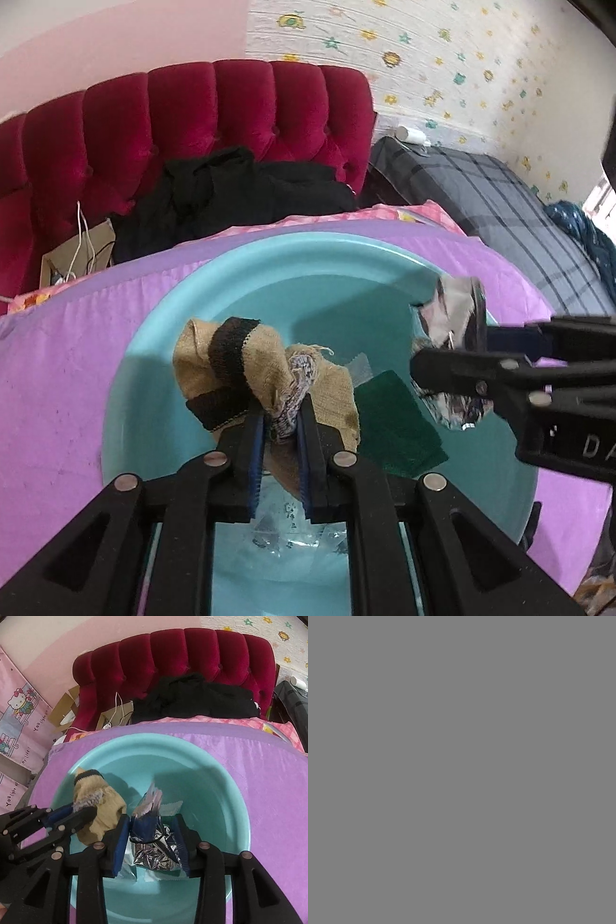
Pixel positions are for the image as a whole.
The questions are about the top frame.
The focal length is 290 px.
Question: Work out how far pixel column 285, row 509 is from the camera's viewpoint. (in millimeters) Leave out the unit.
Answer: 171

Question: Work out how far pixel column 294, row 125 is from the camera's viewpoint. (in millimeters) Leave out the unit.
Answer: 757

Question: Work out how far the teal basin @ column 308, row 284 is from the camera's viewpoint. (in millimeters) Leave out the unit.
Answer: 211

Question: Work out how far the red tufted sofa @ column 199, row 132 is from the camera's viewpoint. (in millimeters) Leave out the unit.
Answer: 650

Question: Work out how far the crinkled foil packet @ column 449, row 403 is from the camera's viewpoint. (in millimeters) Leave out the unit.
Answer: 123

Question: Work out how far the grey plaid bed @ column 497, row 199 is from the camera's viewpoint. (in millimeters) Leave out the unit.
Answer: 1082

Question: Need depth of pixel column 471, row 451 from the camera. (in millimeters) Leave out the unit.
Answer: 183

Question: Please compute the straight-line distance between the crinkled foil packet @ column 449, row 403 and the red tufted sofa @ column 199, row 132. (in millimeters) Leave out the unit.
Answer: 824

